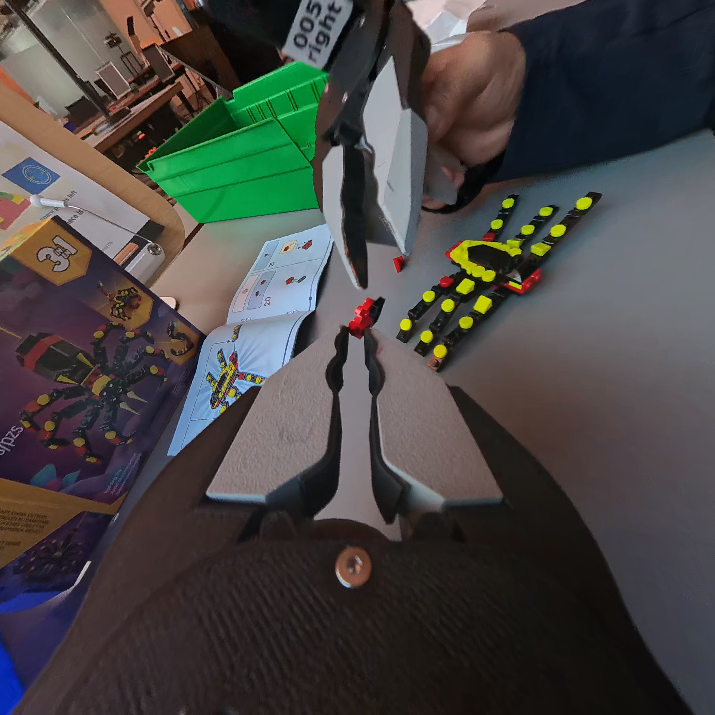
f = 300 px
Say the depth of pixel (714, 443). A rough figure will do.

5 inches

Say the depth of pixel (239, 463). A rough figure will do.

3 inches

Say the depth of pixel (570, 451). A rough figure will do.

6 inches

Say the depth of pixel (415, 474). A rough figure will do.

3 inches

